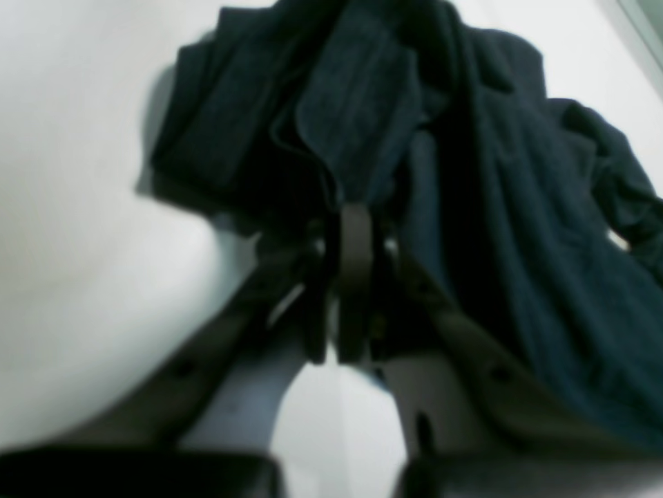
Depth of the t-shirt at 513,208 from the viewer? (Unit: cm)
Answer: 18.1 cm
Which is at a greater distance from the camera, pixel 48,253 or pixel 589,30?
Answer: pixel 589,30
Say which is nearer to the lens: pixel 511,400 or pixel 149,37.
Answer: pixel 511,400
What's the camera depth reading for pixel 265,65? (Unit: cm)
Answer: 13.5 cm
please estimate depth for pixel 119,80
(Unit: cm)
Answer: 13.0 cm
